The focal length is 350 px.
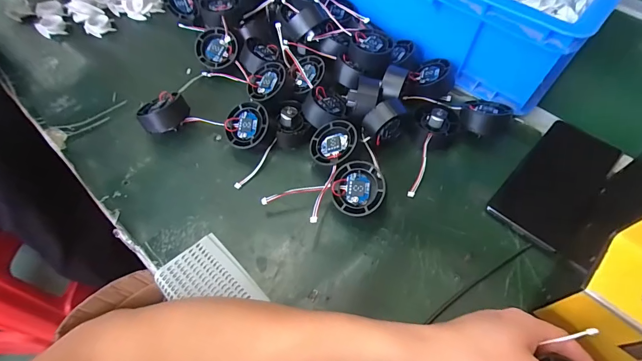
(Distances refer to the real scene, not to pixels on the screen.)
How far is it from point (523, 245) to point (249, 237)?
26.5cm

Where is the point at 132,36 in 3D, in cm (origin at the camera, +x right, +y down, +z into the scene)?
(-27.6, -21.1, 51.5)

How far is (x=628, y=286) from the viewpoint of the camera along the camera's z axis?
0.797 feet

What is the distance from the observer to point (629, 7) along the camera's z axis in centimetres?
56.2

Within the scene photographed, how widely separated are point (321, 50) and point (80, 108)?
0.30 m

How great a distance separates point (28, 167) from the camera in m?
0.61

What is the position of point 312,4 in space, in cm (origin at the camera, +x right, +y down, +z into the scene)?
(-1.0, -21.2, 42.5)

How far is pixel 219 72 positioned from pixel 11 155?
0.37m

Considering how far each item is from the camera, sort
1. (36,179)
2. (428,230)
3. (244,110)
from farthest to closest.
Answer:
(36,179)
(244,110)
(428,230)

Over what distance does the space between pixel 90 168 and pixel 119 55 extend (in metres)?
0.20

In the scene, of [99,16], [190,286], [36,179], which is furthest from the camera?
[36,179]

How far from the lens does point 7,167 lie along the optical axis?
551mm

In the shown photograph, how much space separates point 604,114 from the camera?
1.07 metres

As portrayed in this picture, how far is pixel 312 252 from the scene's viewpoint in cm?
33.3

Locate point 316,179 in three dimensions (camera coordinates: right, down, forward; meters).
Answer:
(-0.005, -0.001, 0.392)

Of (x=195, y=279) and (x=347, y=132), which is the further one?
(x=347, y=132)

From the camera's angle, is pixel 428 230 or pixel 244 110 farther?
pixel 244 110

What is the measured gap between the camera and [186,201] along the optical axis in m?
0.35

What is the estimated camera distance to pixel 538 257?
335mm

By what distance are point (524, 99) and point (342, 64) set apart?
0.703ft

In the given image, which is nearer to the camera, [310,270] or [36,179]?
[310,270]

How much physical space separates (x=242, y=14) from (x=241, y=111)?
196 millimetres

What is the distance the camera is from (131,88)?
45.5 centimetres
